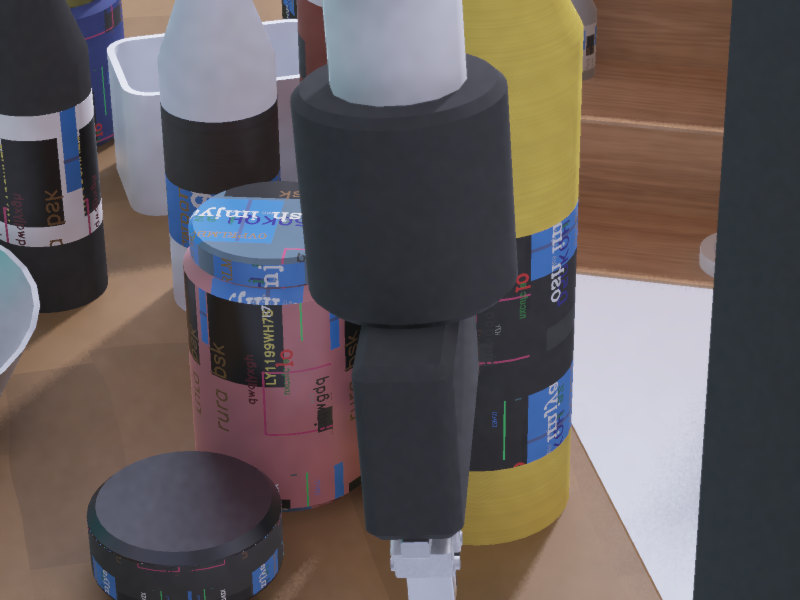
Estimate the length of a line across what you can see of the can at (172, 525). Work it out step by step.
Real span ≈ 8.4 cm
Endpoints: (87, 525), (281, 525)
Span in the image = 281 - 87 = 194 px
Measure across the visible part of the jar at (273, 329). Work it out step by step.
Real span ≈ 15.0 cm
Endpoints: (264, 182), (286, 511)
Span in the image = √((286 - 264)² + (511 - 182)²) = 330 px
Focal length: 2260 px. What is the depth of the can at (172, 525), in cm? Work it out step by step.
Depth = focal length · real span / span in the image = 2260 · 8.4 / 194 = 97.9 cm
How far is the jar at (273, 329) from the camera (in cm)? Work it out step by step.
Depth = focal length · real span / span in the image = 2260 · 15.0 / 330 = 102.7 cm
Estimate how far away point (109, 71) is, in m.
1.31
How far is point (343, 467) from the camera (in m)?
1.03
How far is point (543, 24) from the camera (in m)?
0.91
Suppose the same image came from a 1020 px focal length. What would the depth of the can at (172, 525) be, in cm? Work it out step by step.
Depth = focal length · real span / span in the image = 1020 · 8.4 / 194 = 44.2 cm
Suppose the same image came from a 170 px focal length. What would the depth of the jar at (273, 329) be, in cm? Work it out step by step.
Depth = focal length · real span / span in the image = 170 · 15.0 / 330 = 7.7 cm
